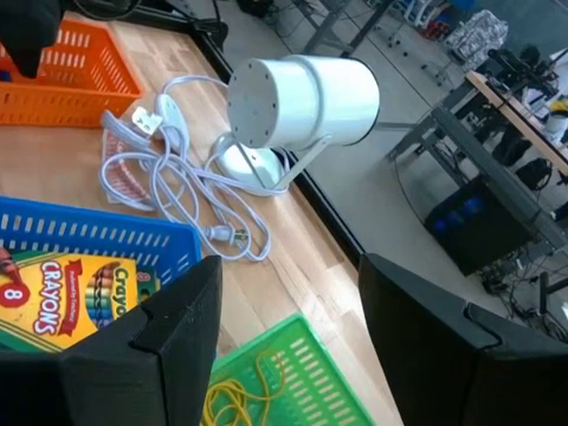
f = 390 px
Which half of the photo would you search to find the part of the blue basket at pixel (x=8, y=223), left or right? left
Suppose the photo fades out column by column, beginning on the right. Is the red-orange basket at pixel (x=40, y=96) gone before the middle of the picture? no
